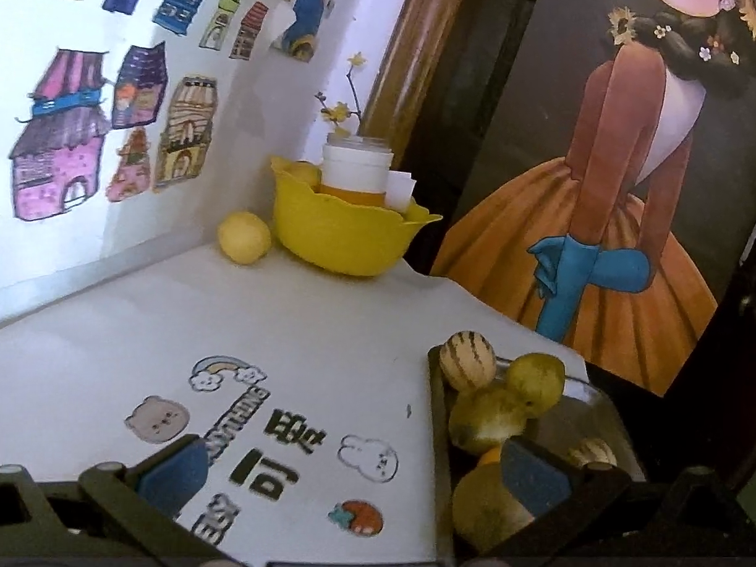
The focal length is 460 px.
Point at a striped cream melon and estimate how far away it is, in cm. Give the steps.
Location: (468, 361)
Opposite edges: (441, 368), (495, 353)
Apparent size = √((495 − 441)² + (368 − 353)²) = 56 px
Real size ≈ 4.9 cm
Distance from the camera = focal length × real size / apparent size = 460 × 4.9 / 56 = 40.2 cm
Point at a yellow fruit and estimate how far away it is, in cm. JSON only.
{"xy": [536, 378], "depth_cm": 36.9}
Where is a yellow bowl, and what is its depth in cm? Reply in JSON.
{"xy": [344, 238], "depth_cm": 49.7}
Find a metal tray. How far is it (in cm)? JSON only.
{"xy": [585, 411], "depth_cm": 42.0}
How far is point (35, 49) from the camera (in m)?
0.175
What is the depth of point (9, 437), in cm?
18.5
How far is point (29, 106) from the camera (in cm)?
19.4
